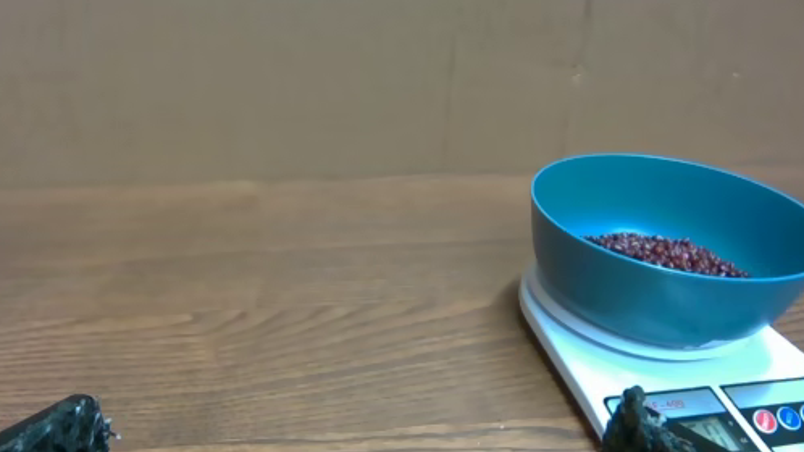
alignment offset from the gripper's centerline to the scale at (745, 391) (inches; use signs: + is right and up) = 9, -5
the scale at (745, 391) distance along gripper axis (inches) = 6
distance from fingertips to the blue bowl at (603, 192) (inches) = 14
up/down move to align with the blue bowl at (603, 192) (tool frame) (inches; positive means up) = -3
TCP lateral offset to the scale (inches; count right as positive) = 9
